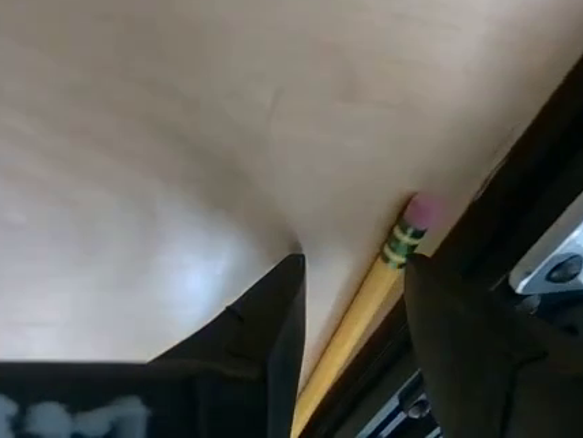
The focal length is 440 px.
[request] remaining TCP advance to the yellow pencil @ (380, 285), in inches? Tell me briefly.
[reply] 0.3 in or so.
[request] Need to align with the yellow pencil @ (380, 285): what's my horizontal and vertical correction, in inches? Answer in a sentence.
[reply] Shift it 0.3 in to the right and 0.4 in down.
